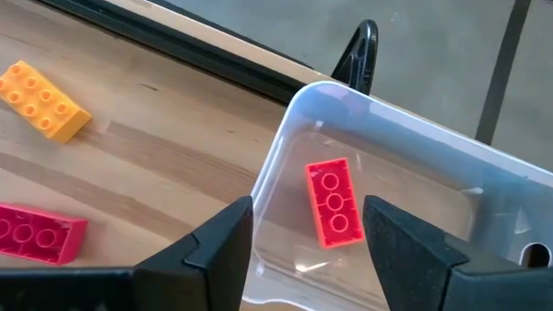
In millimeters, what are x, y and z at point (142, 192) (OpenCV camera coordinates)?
(-112, 31, 246)

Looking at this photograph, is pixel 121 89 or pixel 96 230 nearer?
pixel 96 230

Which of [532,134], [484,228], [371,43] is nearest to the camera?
[371,43]

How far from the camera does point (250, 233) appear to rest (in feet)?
0.318

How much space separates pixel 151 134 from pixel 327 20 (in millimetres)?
1115

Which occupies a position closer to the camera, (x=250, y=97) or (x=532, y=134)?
(x=250, y=97)

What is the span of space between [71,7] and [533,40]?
1661mm

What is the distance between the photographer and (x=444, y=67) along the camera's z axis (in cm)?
118.8

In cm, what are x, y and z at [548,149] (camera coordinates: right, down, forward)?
(110.9, -2.6, 115.9)

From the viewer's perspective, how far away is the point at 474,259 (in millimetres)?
60

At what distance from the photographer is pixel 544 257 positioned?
0.193 meters

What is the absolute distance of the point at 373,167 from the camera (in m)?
0.256

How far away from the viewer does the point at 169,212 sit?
244 mm

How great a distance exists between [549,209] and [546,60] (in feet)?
4.822

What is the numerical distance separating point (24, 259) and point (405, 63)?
1.275 m

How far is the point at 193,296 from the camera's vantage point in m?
0.053

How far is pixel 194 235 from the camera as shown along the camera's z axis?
0.074 m

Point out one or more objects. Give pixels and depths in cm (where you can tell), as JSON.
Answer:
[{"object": "yellow block", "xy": [37, 98], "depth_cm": 23.2}, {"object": "clear tray", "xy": [414, 148]}, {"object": "red block", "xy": [334, 202], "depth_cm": 23.0}]
